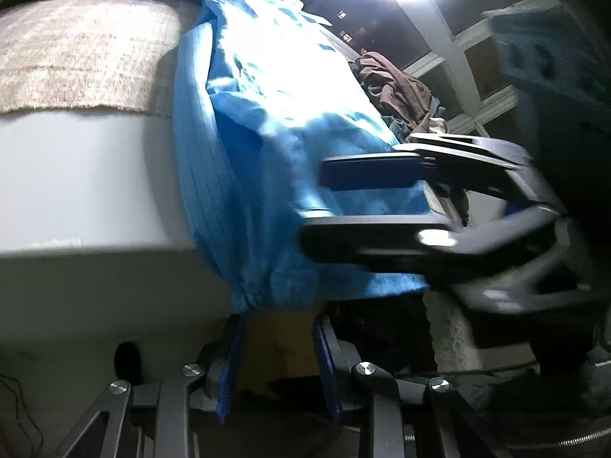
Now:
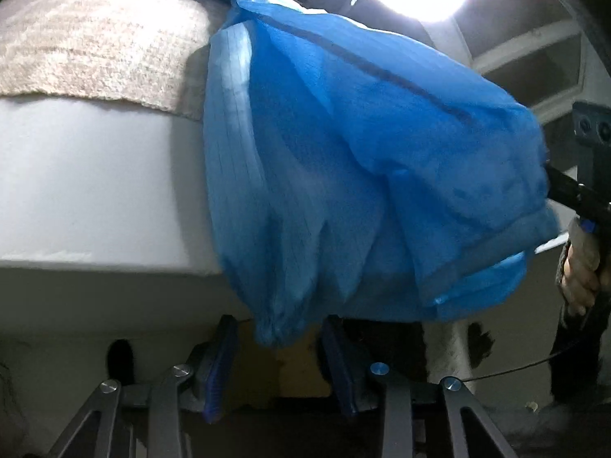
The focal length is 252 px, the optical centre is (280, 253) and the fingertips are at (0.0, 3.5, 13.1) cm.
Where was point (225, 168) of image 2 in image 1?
[192, 154]
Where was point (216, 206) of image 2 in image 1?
[186, 188]
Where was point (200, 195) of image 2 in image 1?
[172, 185]
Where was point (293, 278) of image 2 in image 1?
[258, 246]
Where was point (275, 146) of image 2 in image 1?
[236, 130]
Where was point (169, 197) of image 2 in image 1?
[144, 188]
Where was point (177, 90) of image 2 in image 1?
[150, 92]
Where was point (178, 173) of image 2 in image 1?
[152, 166]
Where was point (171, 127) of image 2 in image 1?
[145, 126]
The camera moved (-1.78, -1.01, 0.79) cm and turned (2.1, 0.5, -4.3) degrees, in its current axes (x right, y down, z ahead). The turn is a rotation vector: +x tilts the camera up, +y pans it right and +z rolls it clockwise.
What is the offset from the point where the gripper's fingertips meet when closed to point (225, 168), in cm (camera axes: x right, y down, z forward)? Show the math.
Match in image 1: (192, 154)
Lens distortion: too large to triangulate
Depth by eye ~ 11.1 cm
Right of the camera ~ -2.6 cm
Down from the camera ~ -4.0 cm
From the fingertips = (right, down, depth) - fingertips = (-2.6, -4.0, 11.1) - (0.0, 3.5, 13.1) = (-2.6, -7.5, -2.0) cm
If I closed now, would that point be between the fingertips? no
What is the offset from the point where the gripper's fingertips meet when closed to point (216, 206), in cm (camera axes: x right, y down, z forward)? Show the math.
Match in image 1: (186, 188)
Lens distortion: too large to triangulate
Depth by eye ~ 11.3 cm
Right of the camera ~ -3.0 cm
Down from the camera ~ -2.2 cm
From the fingertips = (right, down, depth) - fingertips = (-3.0, -2.2, 11.3) - (0.0, 3.5, 13.1) = (-3.0, -5.7, -1.8) cm
If I closed now, would that point be between the fingertips? no
